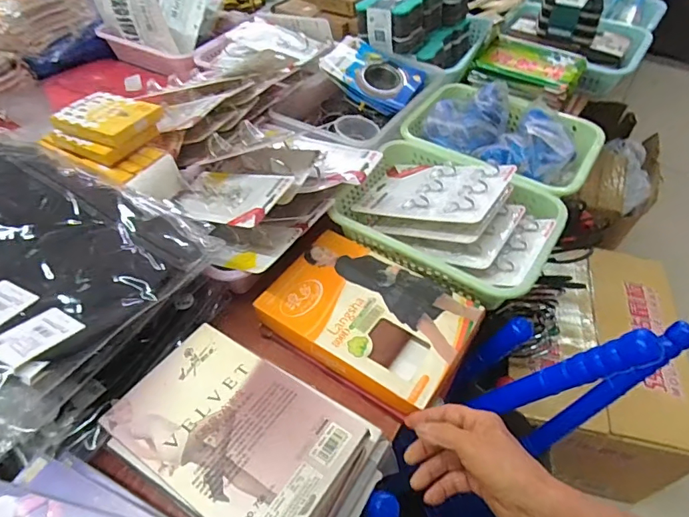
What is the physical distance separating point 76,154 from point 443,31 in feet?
2.580

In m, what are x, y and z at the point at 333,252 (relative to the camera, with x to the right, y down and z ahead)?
(-0.015, -0.009, 0.666)

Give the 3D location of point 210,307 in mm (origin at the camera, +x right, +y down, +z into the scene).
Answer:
(-177, 65, 613)

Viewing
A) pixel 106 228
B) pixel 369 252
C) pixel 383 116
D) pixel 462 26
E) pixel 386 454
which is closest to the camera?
pixel 386 454

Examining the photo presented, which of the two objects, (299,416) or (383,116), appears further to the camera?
(383,116)

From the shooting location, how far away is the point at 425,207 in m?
0.661

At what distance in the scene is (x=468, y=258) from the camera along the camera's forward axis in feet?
2.064

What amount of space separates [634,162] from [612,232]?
8.30 inches

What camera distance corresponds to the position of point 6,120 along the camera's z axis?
0.986 metres

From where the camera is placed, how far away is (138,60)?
1188 millimetres

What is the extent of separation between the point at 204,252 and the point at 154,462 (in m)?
0.232

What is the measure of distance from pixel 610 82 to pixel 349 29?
1.919 ft

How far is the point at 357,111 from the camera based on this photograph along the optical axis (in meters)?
0.885

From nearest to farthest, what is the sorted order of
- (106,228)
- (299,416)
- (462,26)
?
(299,416) → (106,228) → (462,26)

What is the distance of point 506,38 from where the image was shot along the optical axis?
996 millimetres

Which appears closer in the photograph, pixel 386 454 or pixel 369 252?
pixel 386 454

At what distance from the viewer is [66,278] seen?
20.11 inches

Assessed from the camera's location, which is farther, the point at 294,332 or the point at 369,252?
the point at 369,252

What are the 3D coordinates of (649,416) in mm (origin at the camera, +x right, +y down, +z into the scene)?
(505, 261, 766)

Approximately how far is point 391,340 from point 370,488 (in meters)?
0.169

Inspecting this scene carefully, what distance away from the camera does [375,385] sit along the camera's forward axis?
1.760 feet

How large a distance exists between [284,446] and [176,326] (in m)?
0.235

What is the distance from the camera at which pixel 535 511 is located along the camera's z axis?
34.9 centimetres
